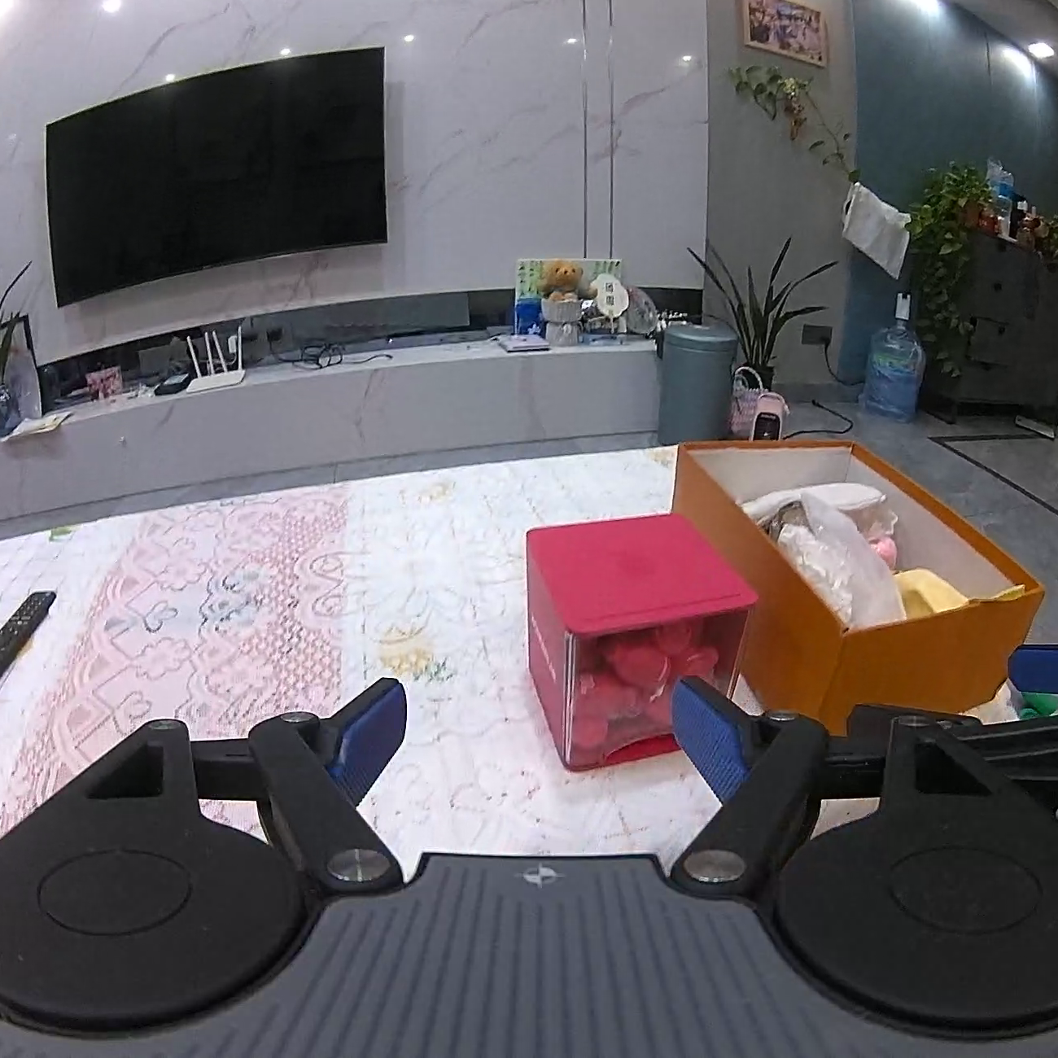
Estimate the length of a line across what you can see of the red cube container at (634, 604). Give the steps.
True size ≈ 15.8 cm
Edges: (630, 518), (656, 753)
Size in the image = √((656 - 630)² + (753 - 518)²) = 236 px
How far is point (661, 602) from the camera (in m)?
0.329
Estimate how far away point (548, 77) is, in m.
1.589
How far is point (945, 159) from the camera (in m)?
1.937
